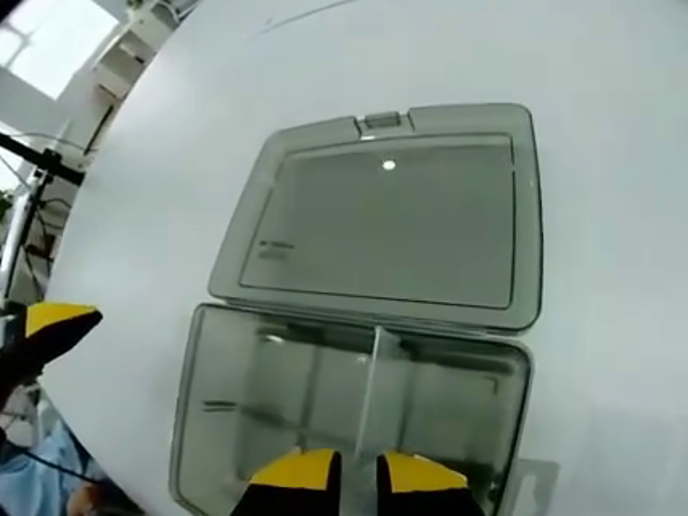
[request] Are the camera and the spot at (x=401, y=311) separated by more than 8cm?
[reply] Yes
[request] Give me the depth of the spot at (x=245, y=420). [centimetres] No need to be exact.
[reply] ~18cm
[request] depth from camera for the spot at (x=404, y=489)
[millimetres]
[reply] ~76mm
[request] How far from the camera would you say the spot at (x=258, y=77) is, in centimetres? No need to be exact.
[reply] ~33cm
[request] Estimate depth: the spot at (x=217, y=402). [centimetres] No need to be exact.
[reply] ~17cm
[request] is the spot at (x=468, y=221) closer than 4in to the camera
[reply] No
